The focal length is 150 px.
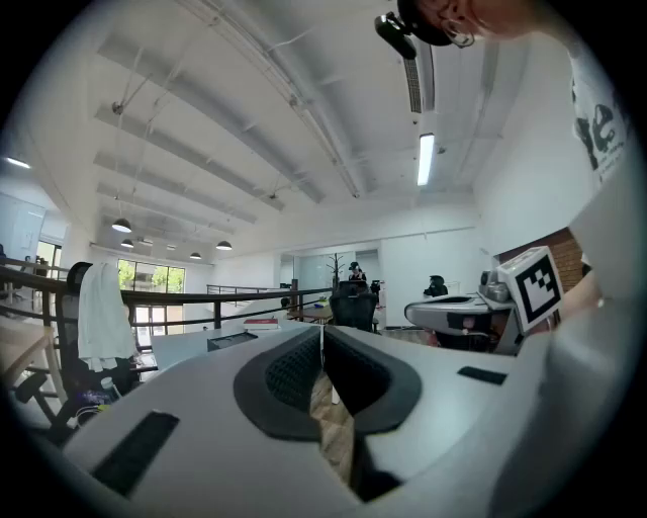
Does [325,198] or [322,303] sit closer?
[322,303]

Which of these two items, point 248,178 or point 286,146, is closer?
point 286,146

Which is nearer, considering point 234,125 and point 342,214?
point 234,125

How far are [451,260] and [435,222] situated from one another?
1.049 meters

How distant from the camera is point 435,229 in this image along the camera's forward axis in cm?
333.5

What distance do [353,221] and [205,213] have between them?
510.5cm

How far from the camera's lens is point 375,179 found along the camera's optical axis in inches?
137.42

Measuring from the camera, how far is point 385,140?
229.2cm

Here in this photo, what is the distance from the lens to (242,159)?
2836 mm

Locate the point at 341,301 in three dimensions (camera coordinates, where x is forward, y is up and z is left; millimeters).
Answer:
(1506, -463, -182)

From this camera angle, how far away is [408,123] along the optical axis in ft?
6.094

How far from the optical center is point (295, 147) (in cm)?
260.9

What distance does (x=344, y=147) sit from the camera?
94.10 inches

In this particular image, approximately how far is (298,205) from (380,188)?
2699 mm

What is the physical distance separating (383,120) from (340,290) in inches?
106.71

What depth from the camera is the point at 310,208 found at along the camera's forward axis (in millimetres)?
5051

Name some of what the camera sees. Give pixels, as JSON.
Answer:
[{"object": "box", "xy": [232, 342]}]

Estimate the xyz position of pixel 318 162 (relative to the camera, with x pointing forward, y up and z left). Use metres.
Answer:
(3.065, 2.086, 0.095)
